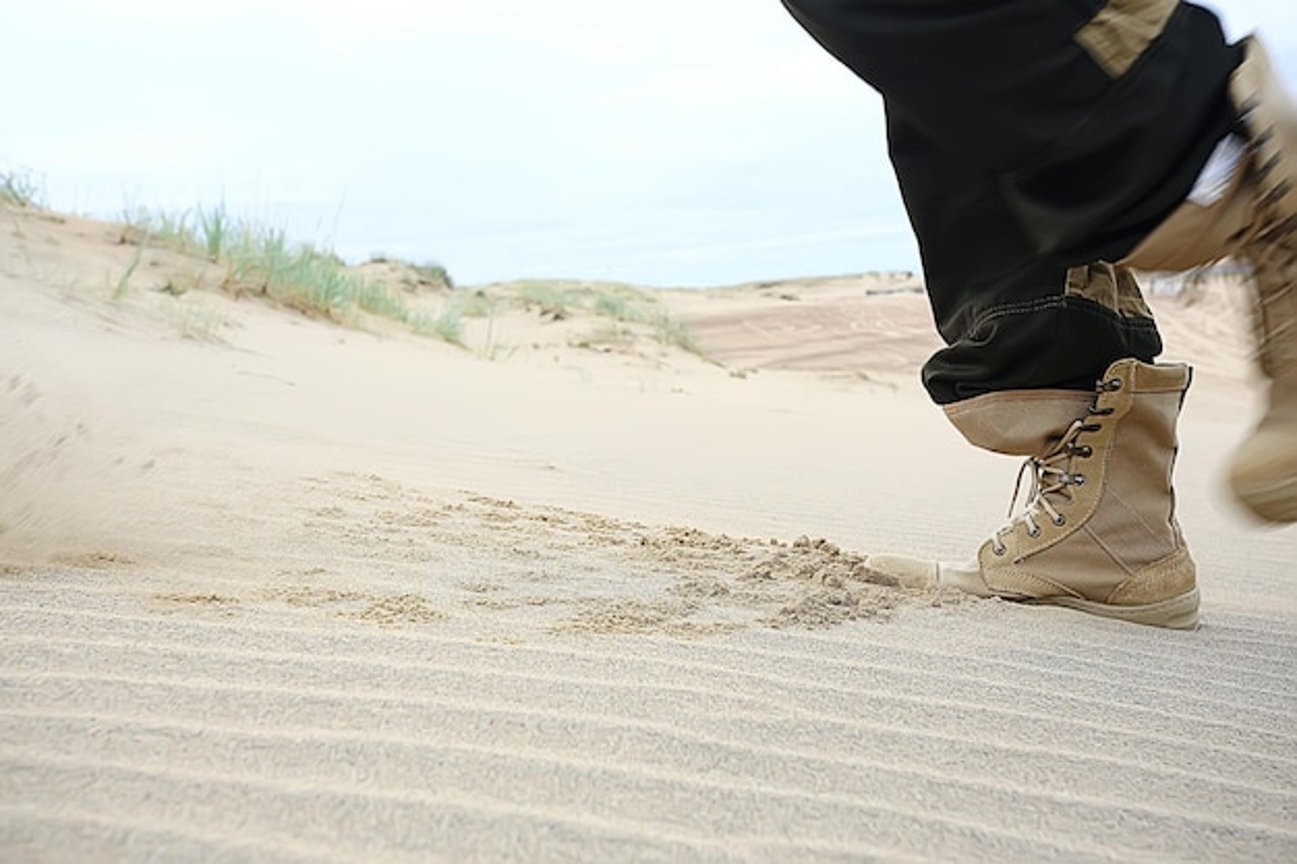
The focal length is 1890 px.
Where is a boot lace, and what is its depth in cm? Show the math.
Pixel: (1053, 475)
Edge pixels: (1001, 554), (1119, 380)
Apparent size = sqrt((1119 - 1001)^2 + (554 - 380)^2) = 210 px
Real size: about 19.6 cm
Distance = focal length * real size / apparent size = 1890 * 19.6 / 210 = 176.4 cm
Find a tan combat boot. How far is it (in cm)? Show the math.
Pixel: (1082, 502)
Edge pixels: (1024, 601), (1165, 365)
Apparent size = sqrt((1165 - 1024)^2 + (601 - 365)^2) = 275 px
Real size: about 25.3 cm
Distance = focal length * real size / apparent size = 1890 * 25.3 / 275 = 173.9 cm
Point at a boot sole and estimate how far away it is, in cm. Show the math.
Pixel: (1136, 614)
Edge pixels: (1020, 601), (1196, 614)
Apparent size = sqrt((1196 - 1020)^2 + (614 - 601)^2) = 176 px
Real size: about 16.1 cm
Distance = focal length * real size / apparent size = 1890 * 16.1 / 176 = 172.9 cm
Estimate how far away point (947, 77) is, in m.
1.48
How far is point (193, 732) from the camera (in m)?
1.27
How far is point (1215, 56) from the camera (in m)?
1.47
